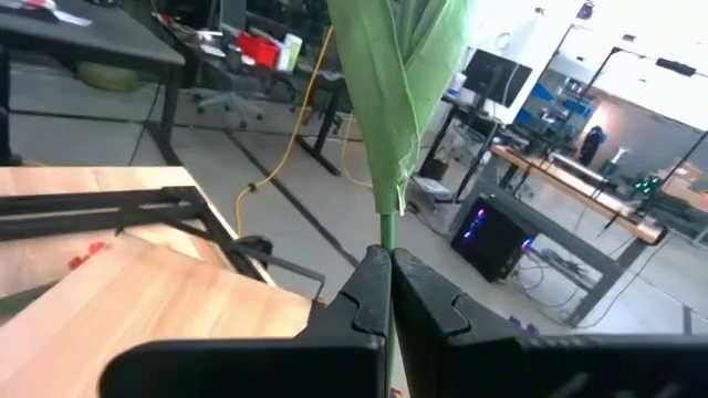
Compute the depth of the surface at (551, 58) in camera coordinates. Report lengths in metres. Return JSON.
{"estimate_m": 4.55}

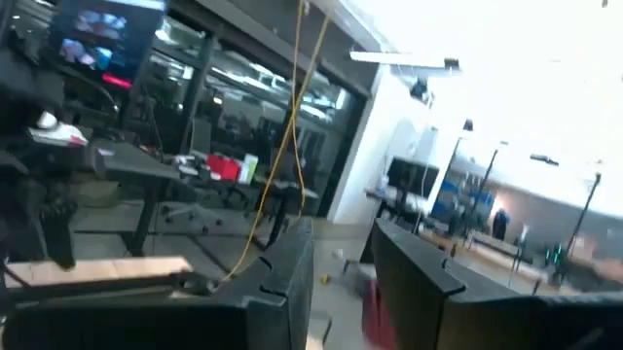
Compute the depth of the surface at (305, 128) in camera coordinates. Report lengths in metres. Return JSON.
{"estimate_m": 4.71}

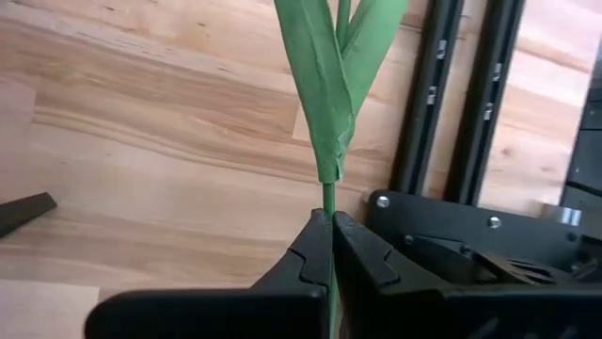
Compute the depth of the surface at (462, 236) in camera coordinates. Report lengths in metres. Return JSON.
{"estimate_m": 0.25}

